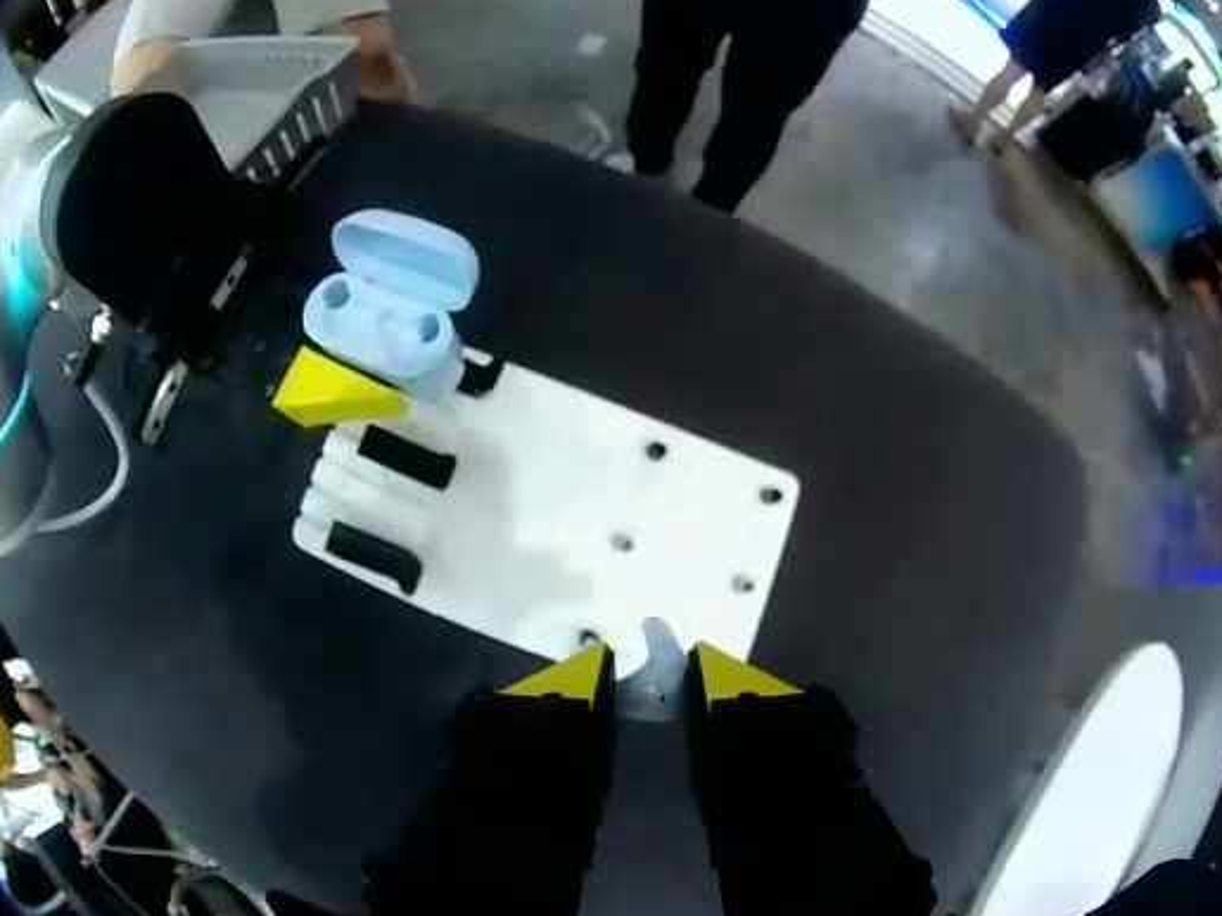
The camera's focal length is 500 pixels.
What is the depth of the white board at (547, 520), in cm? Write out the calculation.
Actual size ≈ 15.6 cm
Edges: (502, 639), (595, 397)
Size in the image = sqrt((595 - 502)^2 + (639 - 397)^2) = 259 px
Distance = focal length * actual size / size in the image = 500 * 15.6 / 259 = 30.1 cm
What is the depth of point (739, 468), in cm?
31.7
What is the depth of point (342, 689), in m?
0.24
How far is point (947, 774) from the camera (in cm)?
32.4
